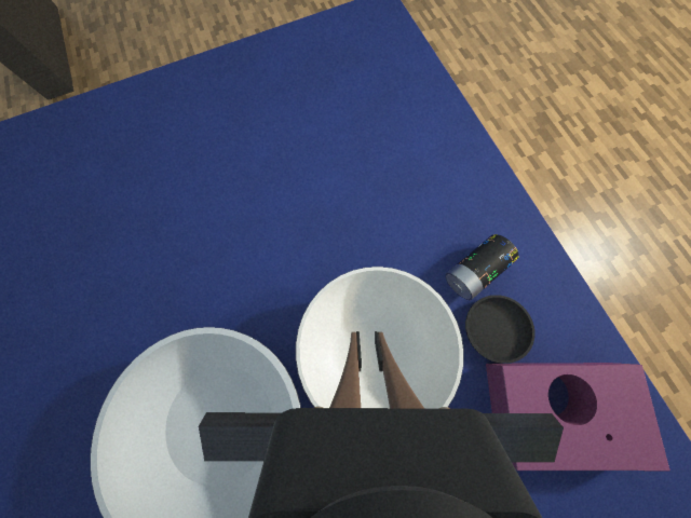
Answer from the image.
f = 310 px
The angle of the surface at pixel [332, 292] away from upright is 23°.
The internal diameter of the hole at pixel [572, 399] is 3.7 centimeters.
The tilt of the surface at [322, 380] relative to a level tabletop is 54°.
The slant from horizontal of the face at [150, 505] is 52°.
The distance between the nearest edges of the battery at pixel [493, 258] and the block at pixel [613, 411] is 5.8 centimeters.
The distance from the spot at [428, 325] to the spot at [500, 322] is 7.3 centimeters.
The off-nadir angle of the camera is 16°.
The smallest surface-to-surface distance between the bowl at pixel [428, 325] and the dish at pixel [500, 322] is 2.8 centimeters.
